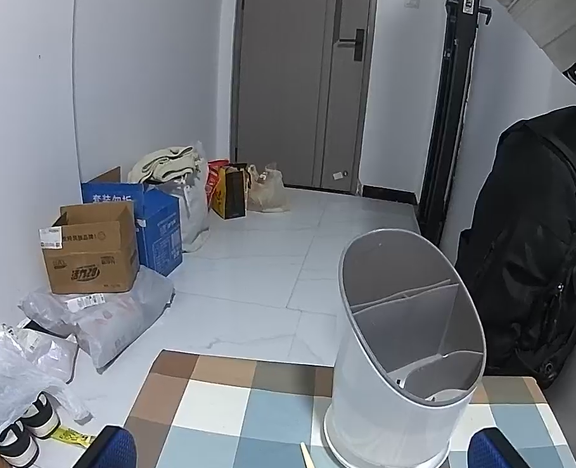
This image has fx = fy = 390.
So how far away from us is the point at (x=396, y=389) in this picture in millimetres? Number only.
218
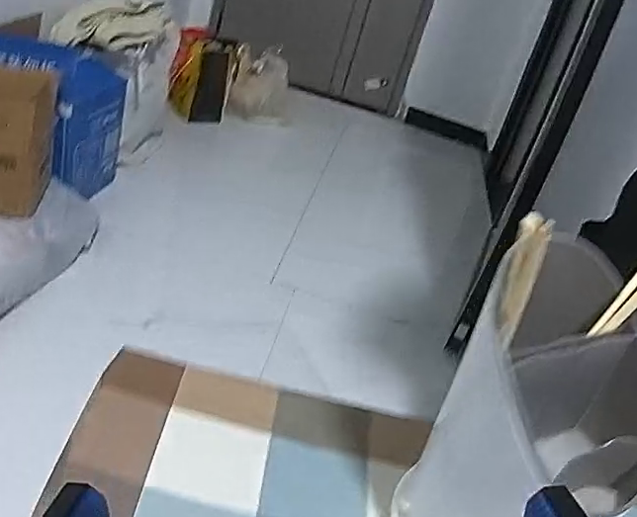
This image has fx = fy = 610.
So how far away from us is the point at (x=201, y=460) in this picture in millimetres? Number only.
326
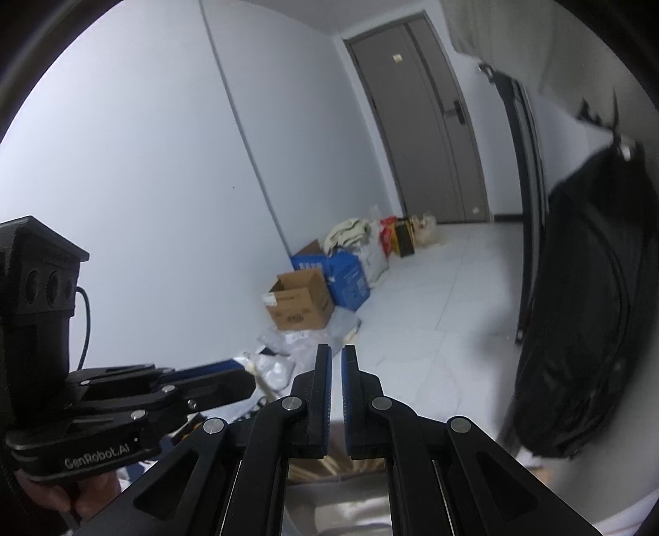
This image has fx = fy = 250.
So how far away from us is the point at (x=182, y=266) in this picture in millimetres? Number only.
883
